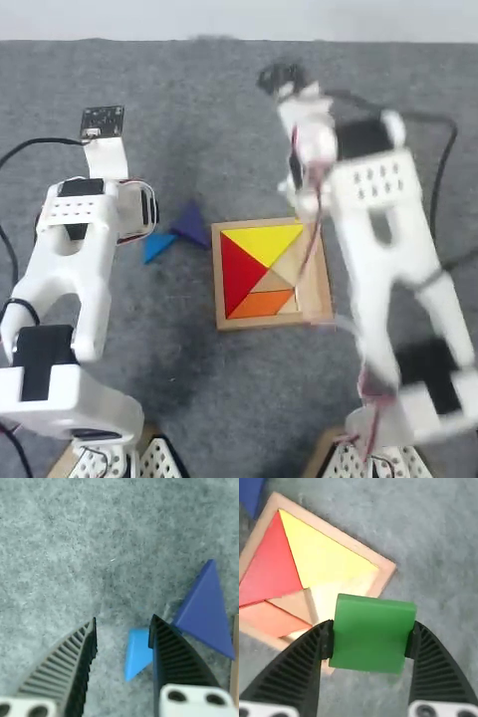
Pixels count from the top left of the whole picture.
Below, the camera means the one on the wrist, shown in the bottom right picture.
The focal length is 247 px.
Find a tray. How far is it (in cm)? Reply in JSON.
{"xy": [388, 570], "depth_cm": 22.9}
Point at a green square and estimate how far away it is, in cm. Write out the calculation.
Location: (371, 634)
Edges: (332, 630), (407, 639)
Apparent size = √((407 − 332)² + (639 − 630)²) = 76 px
Real size ≈ 3.9 cm
Depth = focal length × real size / apparent size = 247 × 3.9 / 76 = 12.7 cm
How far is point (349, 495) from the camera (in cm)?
22.1
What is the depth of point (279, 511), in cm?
21.4
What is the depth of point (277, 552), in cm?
21.9
